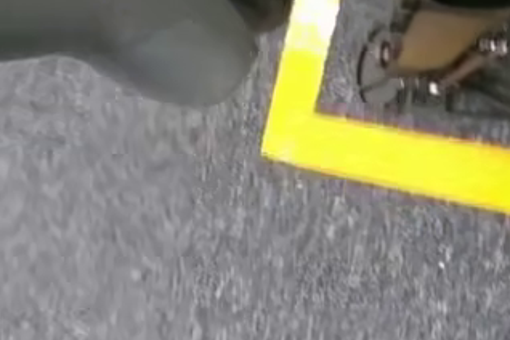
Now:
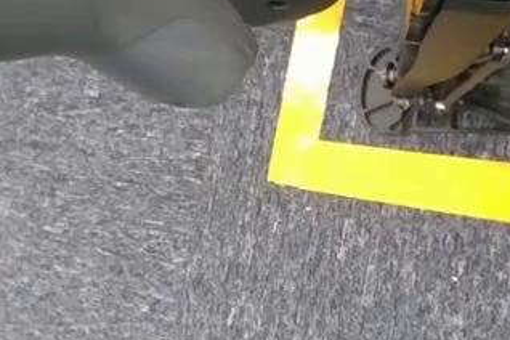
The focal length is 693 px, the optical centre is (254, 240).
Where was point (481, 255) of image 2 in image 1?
[470, 243]
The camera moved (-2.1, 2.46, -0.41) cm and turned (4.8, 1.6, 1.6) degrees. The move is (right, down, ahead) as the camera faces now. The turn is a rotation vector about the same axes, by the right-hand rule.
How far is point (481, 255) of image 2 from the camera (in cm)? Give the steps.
In image 1: (470, 243)
Lens distortion: small
With the camera's turn undone = (470, 243) rotated by (-4.8, -1.6, -1.6) degrees = (450, 295)
Parallax in y = 295 - 255 = 40 px
Pixels from centre = 295 - 240 = 55 px
Depth = (focal length * move down - pixels from centre * move ahead) / parallax = (693 * 2.46 - 55 * (-0.41)) / 40 = (1704.78 - (-22.55)) / 40 = 1727.33 / 40 = 43.2 cm
